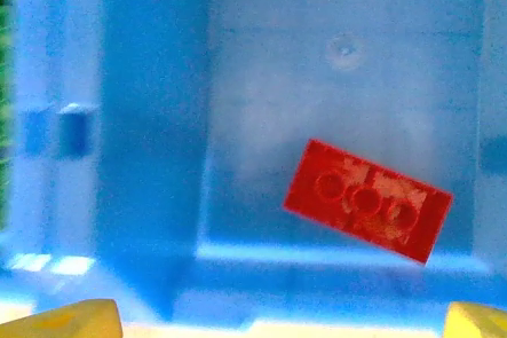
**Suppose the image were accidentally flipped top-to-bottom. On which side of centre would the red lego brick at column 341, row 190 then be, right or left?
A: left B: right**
B: right

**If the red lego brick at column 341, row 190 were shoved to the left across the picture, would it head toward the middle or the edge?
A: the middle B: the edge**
A: the middle

